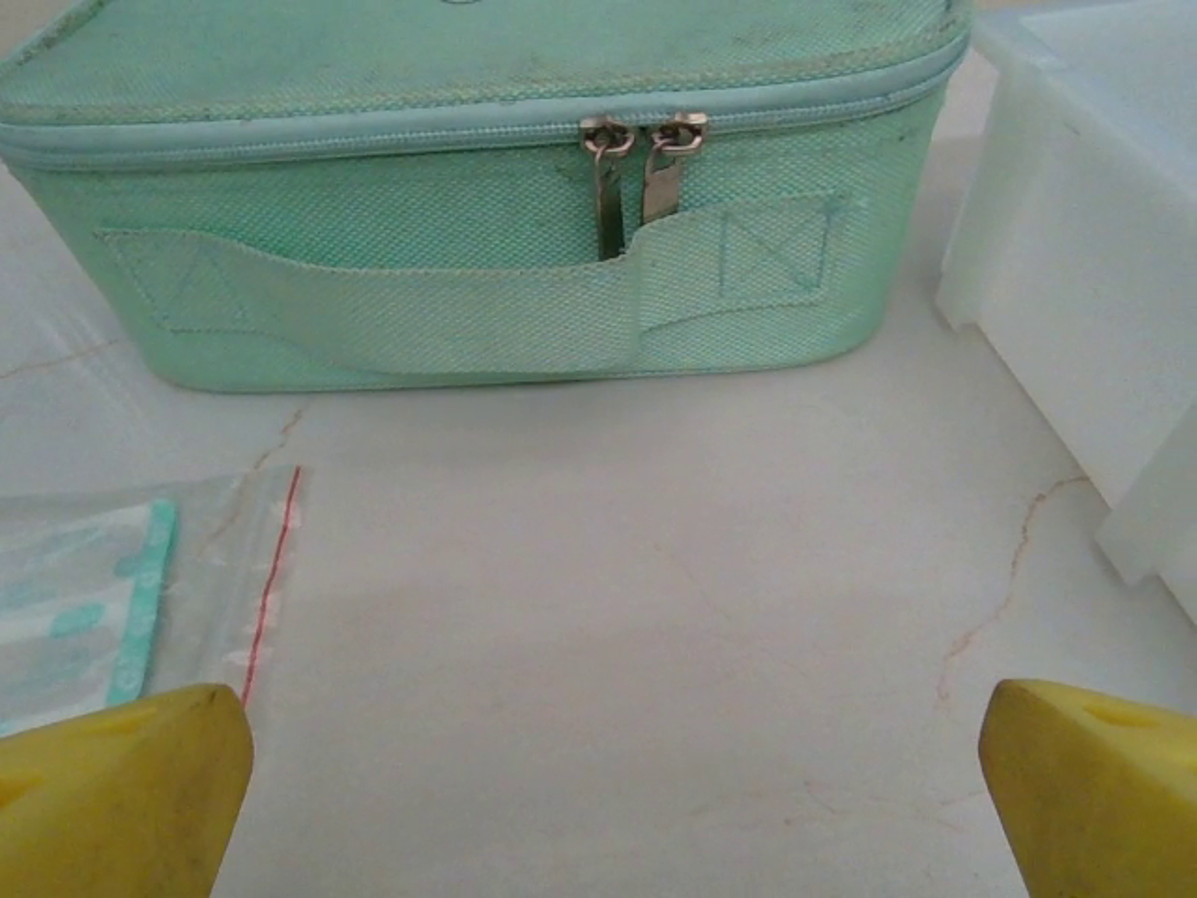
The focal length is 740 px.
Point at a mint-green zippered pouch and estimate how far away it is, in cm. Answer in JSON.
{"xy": [487, 206], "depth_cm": 17.0}
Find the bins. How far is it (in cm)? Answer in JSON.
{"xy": [1085, 244], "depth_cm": 16.7}
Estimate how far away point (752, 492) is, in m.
0.193
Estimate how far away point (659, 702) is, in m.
0.159
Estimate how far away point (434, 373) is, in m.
0.198
